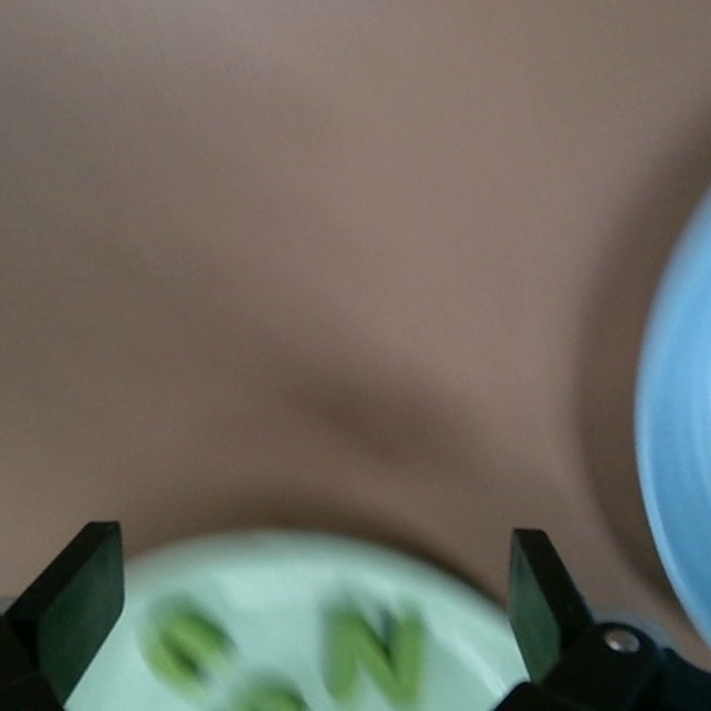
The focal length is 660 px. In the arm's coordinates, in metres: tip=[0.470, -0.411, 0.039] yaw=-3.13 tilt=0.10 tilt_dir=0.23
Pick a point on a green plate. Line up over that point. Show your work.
Green plate: pixel (288, 574)
Spot straight below the gripper: (338, 497)
Gap right in the picture ≈ -0.014 m
Gap up in the picture ≈ -0.020 m
Picture right, in the arm's axes = (cos(yaw), sin(yaw)) = (cos(-3.13), sin(-3.13)) = (-1.000, -0.012)
Picture up, in the arm's axes = (-sin(yaw), cos(yaw)) = (0.012, -1.000)
Move = gap right · picture right + gap up · picture up = -0.014 · (-1.000, -0.012) + (-0.020) · (0.012, -1.000) = (0.014, 0.020) m
Goal = tip + move = (0.470, -0.411) + (0.014, 0.020) = (0.484, -0.391) m
Length of the move = √(0.014² + 0.020²) = 0.024 m
Lined up before moving (within 0.02 m)? 0.024 ≥ 0.02, so no
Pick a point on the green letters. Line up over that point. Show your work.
Green letters: pixel (381, 654)
Spot straight below the gripper: (338, 497)
Gap right in the picture ≈ 0.013 m
Gap up in the picture ≈ -0.046 m
Picture right, in the arm's axes = (cos(yaw), sin(yaw)) = (cos(-3.13), sin(-3.13)) = (-1.000, -0.012)
Picture up, in the arm's axes = (-sin(yaw), cos(yaw)) = (0.012, -1.000)
Move = gap right · picture right + gap up · picture up = 0.013 · (-1.000, -0.012) + (-0.046) · (0.012, -1.000) = (-0.014, 0.046) m
Goal = tip + move = (0.470, -0.411) + (-0.014, 0.046) = (0.456, -0.365) m
Length of the move = √((-0.014)² + 0.046²) = 0.048 m
Lined up before moving (within 0.02 m)? 0.048 ≥ 0.02, so no
